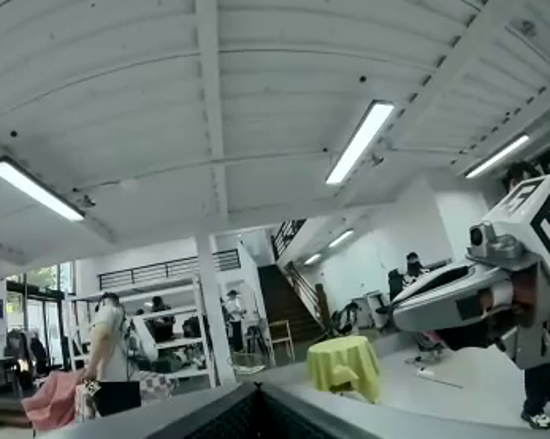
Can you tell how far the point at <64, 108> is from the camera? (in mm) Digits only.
1379
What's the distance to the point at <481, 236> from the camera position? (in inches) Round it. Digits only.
8
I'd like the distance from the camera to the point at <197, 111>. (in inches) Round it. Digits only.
75
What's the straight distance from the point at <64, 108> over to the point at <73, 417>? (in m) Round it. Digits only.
3.19
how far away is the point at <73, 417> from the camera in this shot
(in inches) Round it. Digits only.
63
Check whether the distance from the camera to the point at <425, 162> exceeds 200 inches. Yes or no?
no
